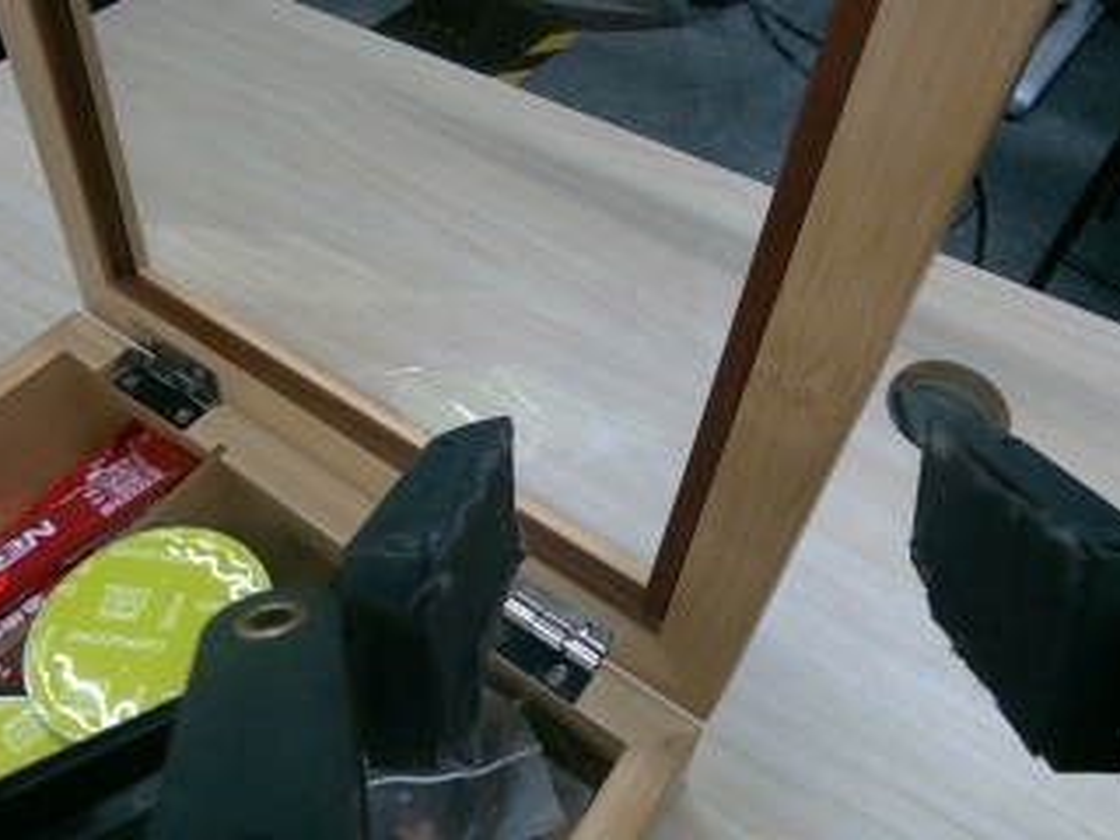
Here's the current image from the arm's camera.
Input: Ranking the objects by how close they appear to the image's bottom edge, closest first, does the round coffee capsule seen at (134, 603) rank above the hinge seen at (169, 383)?
Output: yes
Input: Scanning this image right to left, as in Arabic, would you reach the hinge before or after the centre?
Output: after
Input: Pushing it toward the image centre, which direction does the hinge go: left or right?
Output: right
Input: Would a line sliding down from the top of the photo reach the hinge before the round coffee capsule seen at (134, 603)?
Output: yes
